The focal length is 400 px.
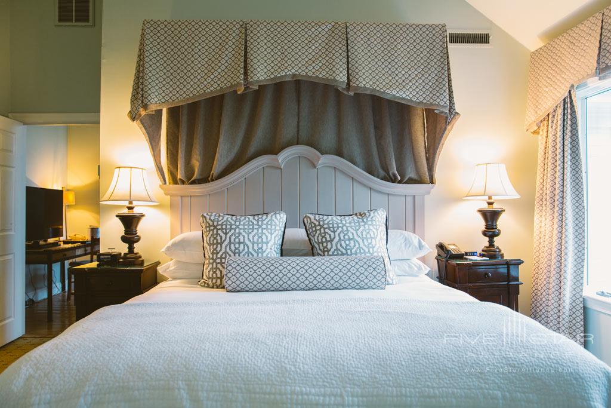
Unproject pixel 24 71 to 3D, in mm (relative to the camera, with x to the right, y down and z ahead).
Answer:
(-2384, -1118, 3355)

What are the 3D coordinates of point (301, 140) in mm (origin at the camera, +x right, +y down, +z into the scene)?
(-34, -482, 2986)

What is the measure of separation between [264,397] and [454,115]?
7.37ft

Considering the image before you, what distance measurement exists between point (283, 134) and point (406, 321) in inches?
74.0

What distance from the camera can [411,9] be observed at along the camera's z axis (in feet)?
10.2

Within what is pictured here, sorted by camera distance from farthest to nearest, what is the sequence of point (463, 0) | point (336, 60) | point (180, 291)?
point (463, 0) > point (336, 60) > point (180, 291)

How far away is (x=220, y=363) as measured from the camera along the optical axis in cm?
112

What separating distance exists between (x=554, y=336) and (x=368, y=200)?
1.74m

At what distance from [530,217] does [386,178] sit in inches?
47.1

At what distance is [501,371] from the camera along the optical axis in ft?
3.66

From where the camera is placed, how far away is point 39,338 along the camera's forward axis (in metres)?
3.37

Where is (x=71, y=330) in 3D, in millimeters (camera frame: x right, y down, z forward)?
(-820, 442, 1390)

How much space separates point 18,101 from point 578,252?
450 cm

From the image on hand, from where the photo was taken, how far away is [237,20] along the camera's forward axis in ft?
9.87

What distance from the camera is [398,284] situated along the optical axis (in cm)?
225

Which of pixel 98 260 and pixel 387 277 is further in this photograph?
pixel 98 260

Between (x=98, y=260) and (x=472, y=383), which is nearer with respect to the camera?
(x=472, y=383)

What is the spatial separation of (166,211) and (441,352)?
2.38m

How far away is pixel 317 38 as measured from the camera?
2.56 meters

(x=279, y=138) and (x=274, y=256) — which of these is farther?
(x=279, y=138)

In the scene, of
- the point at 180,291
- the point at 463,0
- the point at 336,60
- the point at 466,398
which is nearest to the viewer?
the point at 466,398

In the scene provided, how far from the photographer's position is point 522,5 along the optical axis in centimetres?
286

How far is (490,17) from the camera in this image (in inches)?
122
